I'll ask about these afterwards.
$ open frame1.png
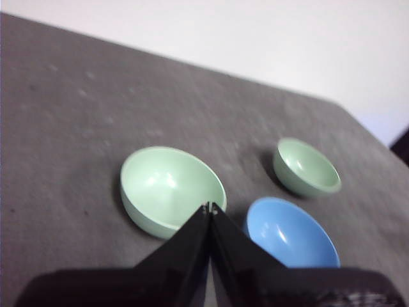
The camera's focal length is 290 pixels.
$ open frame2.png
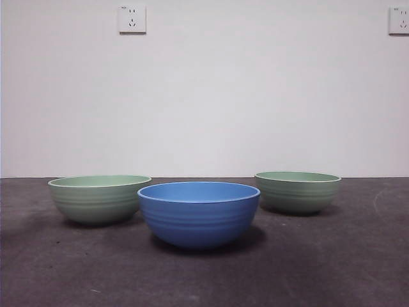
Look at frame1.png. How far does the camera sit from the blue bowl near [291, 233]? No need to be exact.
43 centimeters
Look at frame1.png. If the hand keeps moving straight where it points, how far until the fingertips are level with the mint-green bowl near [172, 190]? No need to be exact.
27 centimeters
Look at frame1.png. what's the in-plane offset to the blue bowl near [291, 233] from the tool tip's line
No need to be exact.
12 centimeters right; 19 centimeters down
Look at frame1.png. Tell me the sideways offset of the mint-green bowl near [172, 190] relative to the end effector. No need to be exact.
5 centimeters left
